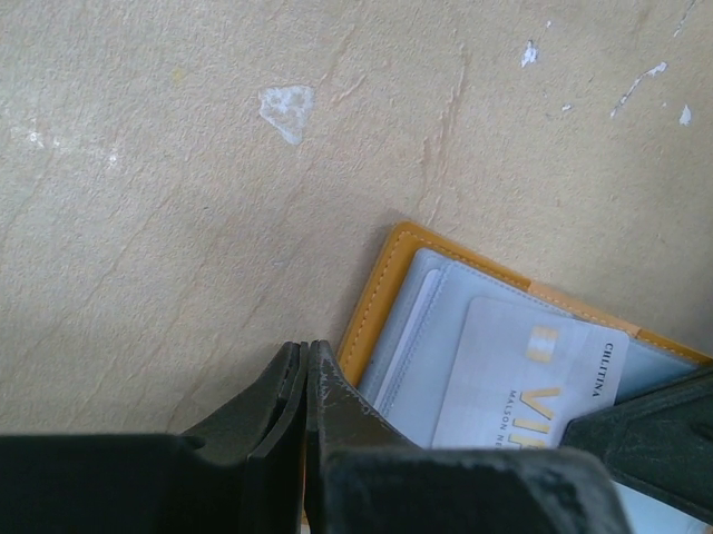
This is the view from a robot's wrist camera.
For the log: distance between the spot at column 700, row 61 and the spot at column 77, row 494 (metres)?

0.231 m

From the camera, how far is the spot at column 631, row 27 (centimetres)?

17.3 cm

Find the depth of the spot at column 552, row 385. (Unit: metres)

0.154 m

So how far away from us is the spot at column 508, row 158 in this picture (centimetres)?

16.5 cm

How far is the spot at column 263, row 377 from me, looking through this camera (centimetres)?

10.7 cm

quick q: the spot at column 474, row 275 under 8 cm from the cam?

Nope

